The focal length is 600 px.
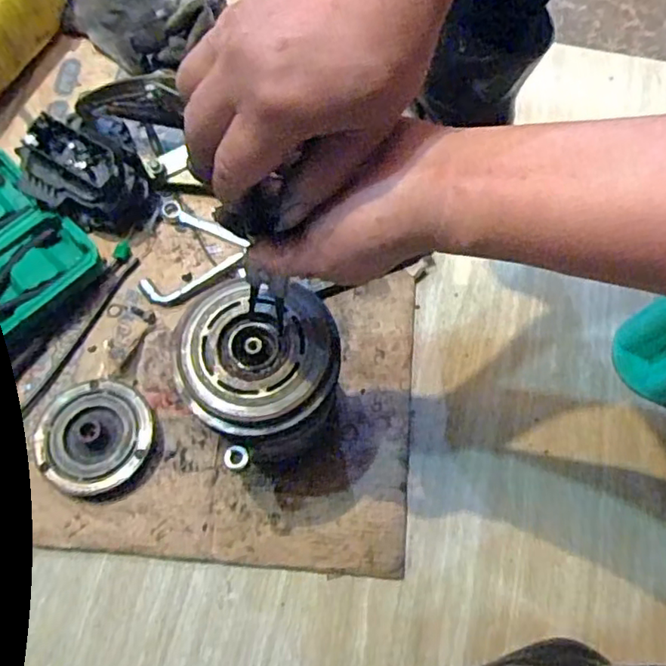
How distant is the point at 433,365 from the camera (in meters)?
0.581

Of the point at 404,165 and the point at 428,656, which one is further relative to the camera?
the point at 428,656

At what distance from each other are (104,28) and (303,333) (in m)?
0.552

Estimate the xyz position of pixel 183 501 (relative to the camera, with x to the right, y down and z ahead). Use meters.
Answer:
(-0.135, 0.152, 0.538)

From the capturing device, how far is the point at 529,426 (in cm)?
56.0

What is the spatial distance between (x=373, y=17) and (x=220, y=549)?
0.443m

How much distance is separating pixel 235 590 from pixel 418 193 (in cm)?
40.0

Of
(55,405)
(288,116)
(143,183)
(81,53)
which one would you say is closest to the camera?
(288,116)

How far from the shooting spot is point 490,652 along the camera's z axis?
19.63 inches

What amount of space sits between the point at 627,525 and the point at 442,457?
0.559 ft

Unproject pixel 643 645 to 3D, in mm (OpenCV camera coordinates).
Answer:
(259, 261, 497)

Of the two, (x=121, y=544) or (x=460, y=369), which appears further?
(x=460, y=369)

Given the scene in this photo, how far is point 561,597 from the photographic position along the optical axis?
20.03 inches

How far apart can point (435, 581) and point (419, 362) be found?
0.648ft

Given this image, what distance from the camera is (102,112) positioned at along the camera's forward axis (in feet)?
2.134

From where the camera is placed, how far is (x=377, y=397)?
0.569m

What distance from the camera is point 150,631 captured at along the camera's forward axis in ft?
1.677

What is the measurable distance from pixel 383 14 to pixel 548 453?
0.437m

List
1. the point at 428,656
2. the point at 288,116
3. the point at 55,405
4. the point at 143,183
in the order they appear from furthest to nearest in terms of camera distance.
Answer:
the point at 143,183, the point at 55,405, the point at 428,656, the point at 288,116

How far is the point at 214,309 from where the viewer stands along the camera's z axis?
419 millimetres

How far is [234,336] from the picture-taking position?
1.354 ft

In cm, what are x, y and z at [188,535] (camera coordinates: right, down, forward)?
(-12.8, 17.9, 52.7)
